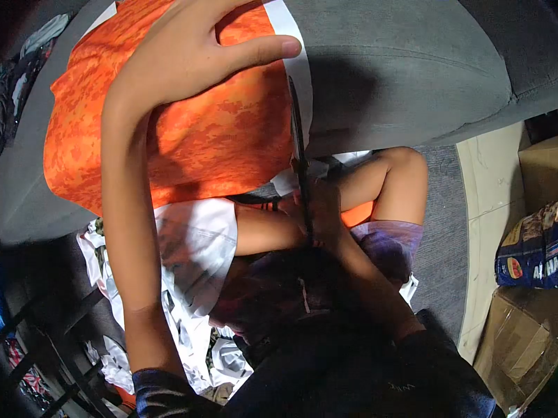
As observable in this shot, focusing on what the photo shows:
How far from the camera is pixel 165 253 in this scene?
35.2 centimetres

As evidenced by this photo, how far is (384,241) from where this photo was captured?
39.3cm

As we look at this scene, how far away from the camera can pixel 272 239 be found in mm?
423

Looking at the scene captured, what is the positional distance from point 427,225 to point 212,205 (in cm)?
56.5

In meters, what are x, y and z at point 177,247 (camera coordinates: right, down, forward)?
(-0.190, 0.071, 0.364)

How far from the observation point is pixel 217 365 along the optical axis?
0.439 m

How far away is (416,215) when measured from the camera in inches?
15.18

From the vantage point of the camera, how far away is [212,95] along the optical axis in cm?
13.4

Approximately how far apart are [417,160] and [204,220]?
45.7 cm

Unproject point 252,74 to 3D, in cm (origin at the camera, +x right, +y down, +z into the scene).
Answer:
(-2.0, -9.4, 12.9)

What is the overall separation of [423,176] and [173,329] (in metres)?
0.716

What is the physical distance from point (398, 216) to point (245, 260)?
327mm

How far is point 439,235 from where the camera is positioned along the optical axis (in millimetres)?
505

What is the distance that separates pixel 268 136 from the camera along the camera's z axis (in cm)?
21.2

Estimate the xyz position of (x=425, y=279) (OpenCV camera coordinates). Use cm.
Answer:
(44.2, 21.3, 51.2)

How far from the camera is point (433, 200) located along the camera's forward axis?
0.506 meters

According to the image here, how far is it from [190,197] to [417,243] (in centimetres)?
47.4
